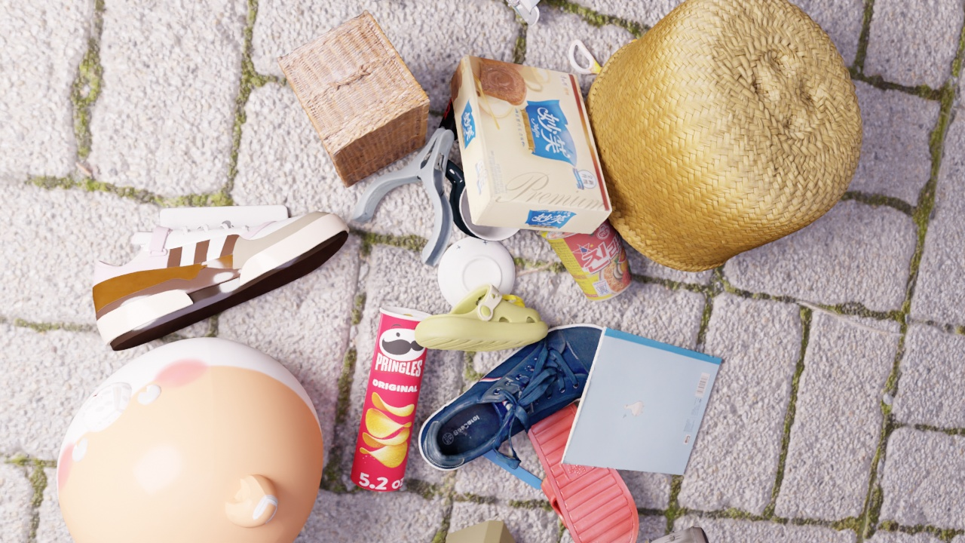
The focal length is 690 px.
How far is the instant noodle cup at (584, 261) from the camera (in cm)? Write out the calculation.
Opposite edges: (554, 232), (604, 300)
True span across the view ≈ 11.0 cm
Apparent span = √((604 − 554)² + (300 − 232)²) = 84 px
Depth = focal length × true span ÷ apparent span = 690 × 11.0 ÷ 84 = 90.4 cm
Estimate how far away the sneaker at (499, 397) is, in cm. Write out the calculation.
Opposite edges: (418, 447), (601, 333)
True span across the view ≈ 27.0 cm
Apparent span = √((601 − 418)² + (447 − 333)²) = 216 px
Depth = focal length × true span ÷ apparent span = 690 × 27.0 ÷ 216 = 86.2 cm
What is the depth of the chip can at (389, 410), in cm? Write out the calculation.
Opposite edges: (409, 309), (376, 491)
True span across the view ≈ 23.3 cm
Apparent span = √((409 − 376)² + (491 − 309)²) = 185 px
Depth = focal length × true span ÷ apparent span = 690 × 23.3 ÷ 185 = 86.9 cm
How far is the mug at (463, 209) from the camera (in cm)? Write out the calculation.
Opposite edges: (446, 163), (513, 234)
True span across the view ≈ 12.1 cm
Apparent span = √((513 − 446)² + (234 − 163)²) = 98 px
Depth = focal length × true span ÷ apparent span = 690 × 12.1 ÷ 98 = 85.2 cm
